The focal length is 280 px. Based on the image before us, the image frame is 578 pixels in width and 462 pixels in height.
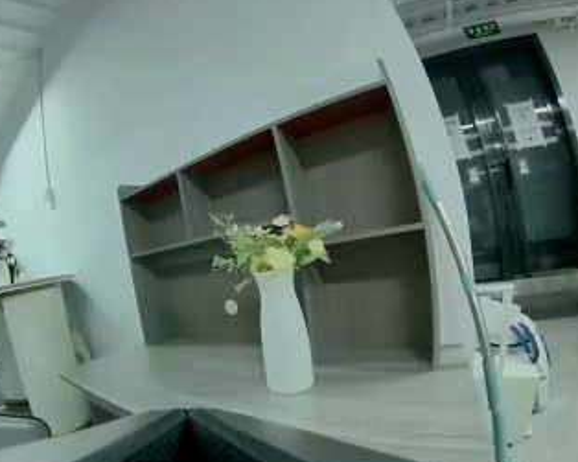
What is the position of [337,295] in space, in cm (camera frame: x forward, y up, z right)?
(71.3, -15.7, 12.6)

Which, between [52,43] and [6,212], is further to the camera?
[6,212]

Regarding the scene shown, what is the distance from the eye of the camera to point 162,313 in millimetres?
928

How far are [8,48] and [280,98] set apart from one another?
2.369 meters

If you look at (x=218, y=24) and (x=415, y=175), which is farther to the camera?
(x=218, y=24)

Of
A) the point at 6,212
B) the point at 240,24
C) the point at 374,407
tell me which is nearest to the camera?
the point at 374,407

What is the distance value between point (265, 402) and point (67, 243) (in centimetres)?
152.2

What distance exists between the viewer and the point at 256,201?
2.596ft

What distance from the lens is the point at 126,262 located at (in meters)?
1.049

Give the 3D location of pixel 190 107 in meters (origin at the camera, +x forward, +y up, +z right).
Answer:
(0.888, 0.431, -0.307)

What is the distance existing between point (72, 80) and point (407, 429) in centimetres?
203.9

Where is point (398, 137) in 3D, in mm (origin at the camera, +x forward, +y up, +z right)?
(650, 209, 251)

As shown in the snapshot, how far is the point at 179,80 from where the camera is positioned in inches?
35.69

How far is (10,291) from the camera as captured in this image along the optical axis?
2.420 ft

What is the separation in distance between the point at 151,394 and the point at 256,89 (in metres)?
0.853

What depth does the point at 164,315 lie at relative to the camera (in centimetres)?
93.1

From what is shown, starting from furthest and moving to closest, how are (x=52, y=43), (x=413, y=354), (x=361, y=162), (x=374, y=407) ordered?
(x=52, y=43) > (x=361, y=162) > (x=413, y=354) > (x=374, y=407)

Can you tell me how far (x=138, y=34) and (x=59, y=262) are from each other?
4.564ft

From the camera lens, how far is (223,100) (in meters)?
0.836

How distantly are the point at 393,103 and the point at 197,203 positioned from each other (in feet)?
1.820

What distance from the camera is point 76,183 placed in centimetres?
122.0

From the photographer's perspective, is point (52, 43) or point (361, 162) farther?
point (52, 43)

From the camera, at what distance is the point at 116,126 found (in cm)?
105.6
